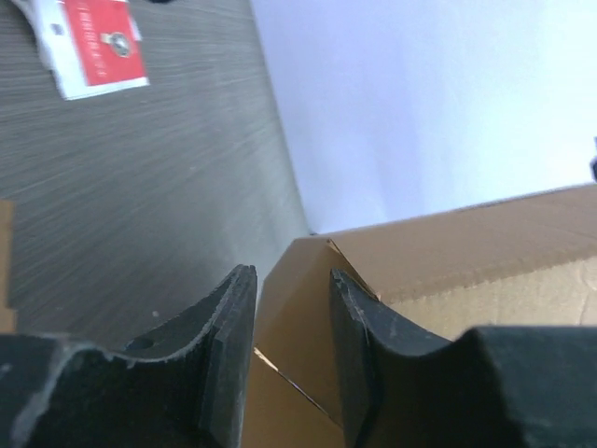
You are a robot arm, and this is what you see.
camera range to the point at 573,76 (m) = 0.653
more distant of the point at 305,92 / the point at 84,52 = point at 305,92
the point at 463,140 depth estimate (m) = 0.739
the point at 67,68 z distance from camera (m) = 0.276
the point at 140,301 vs the point at 476,73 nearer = point at 140,301
d(the point at 305,92, the point at 476,73) (m) = 0.332
measured distance the point at 84,52 to the point at 67,68 (m) = 0.024
direct distance the point at 463,140–the point at 140,301 (m) = 0.675
